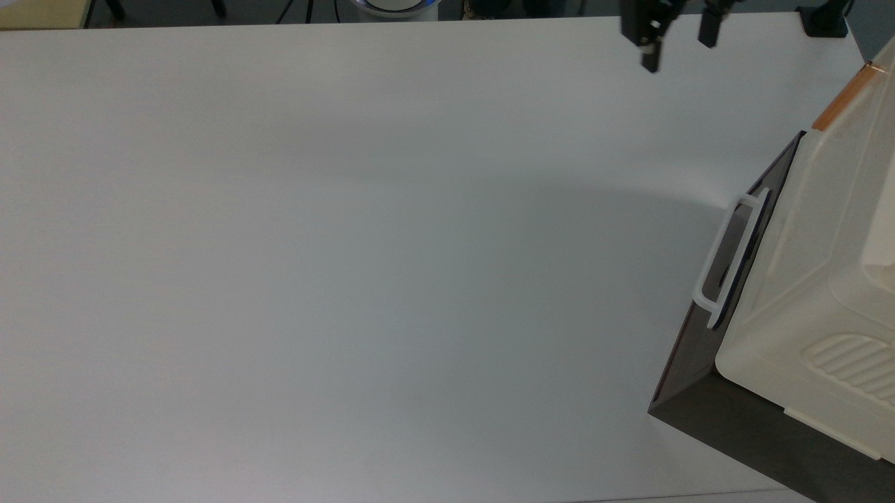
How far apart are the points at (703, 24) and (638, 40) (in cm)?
9.9
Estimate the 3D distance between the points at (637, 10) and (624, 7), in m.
0.019
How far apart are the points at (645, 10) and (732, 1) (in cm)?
11.3
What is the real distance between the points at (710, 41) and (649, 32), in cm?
8.6
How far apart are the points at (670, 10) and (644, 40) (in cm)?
3.4
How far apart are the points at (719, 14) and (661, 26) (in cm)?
7.7
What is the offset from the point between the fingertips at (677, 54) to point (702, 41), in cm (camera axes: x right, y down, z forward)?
2.8, -1.5, 0.5
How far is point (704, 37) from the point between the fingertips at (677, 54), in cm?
3.3
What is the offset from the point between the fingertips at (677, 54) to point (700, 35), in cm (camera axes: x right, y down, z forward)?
2.5, -2.1, 0.2
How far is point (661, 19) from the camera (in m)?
0.582
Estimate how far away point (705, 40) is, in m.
0.643
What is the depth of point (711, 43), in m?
0.637
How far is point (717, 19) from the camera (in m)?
0.616
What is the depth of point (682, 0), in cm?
56.9
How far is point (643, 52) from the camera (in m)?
0.618
